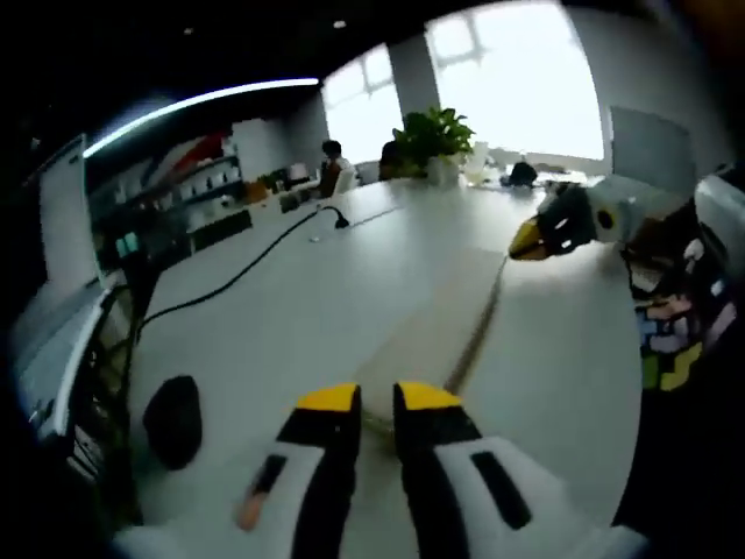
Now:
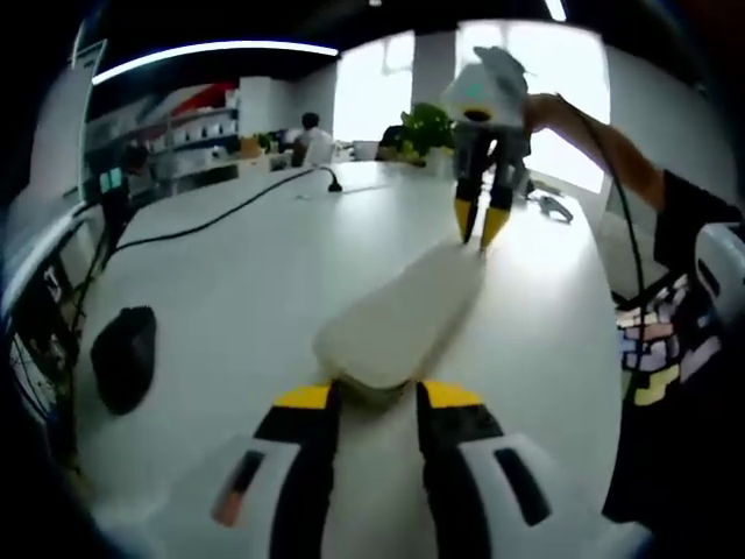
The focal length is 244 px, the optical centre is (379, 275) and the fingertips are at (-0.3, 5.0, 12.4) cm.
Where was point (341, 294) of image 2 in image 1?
[370, 331]
